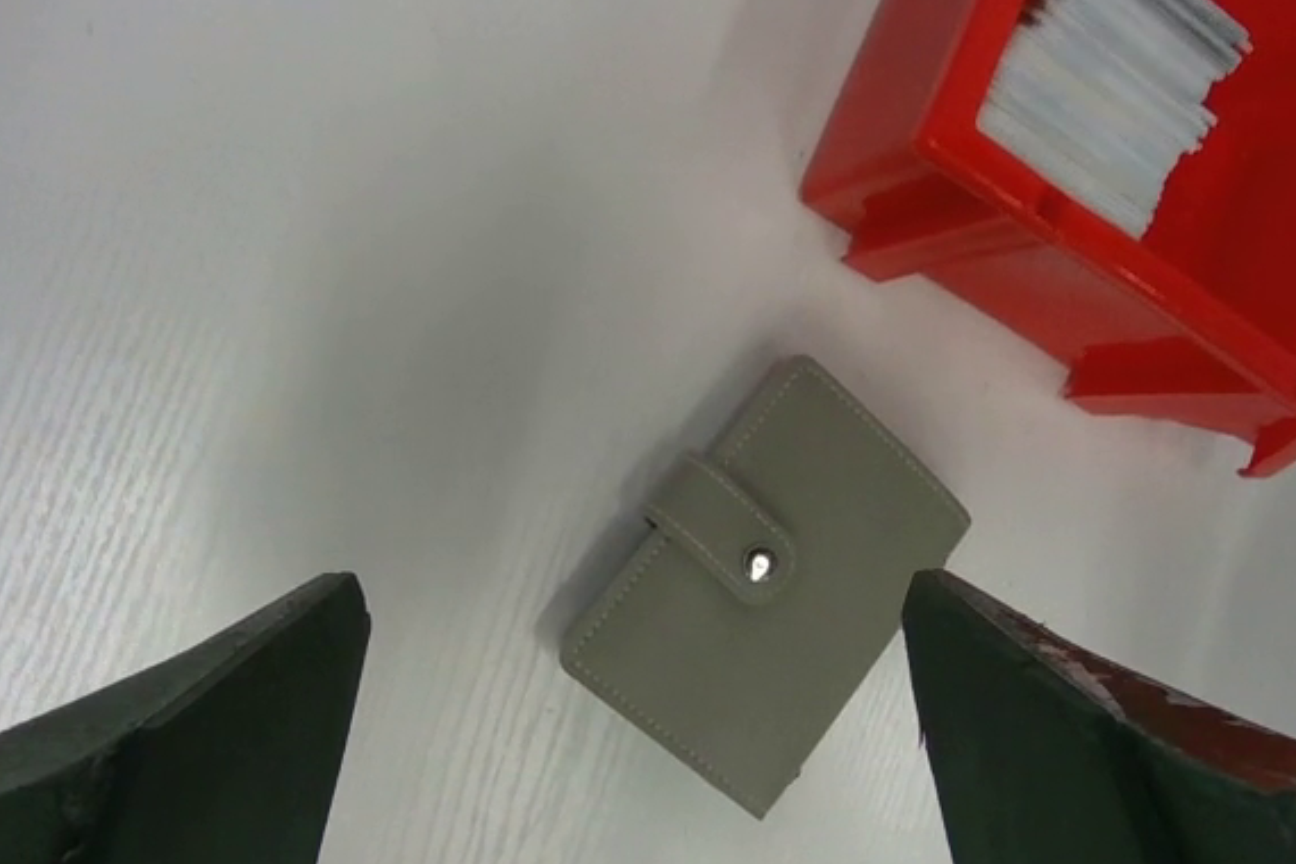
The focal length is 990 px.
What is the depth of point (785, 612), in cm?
26.3
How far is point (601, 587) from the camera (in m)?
0.262
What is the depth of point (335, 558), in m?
0.239
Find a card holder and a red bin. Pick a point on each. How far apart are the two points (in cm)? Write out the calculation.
Card holder: pixel (726, 644), depth ≈ 25.9 cm
Red bin: pixel (1174, 314), depth ≈ 22.6 cm
Gap across the image ≈ 13.0 cm
Depth gap = 25.9 − 22.6 = 3.3 cm
Distance = √(gap across the image² + depth gap²) = √(13.0² + 3.3²) = 13.4 cm
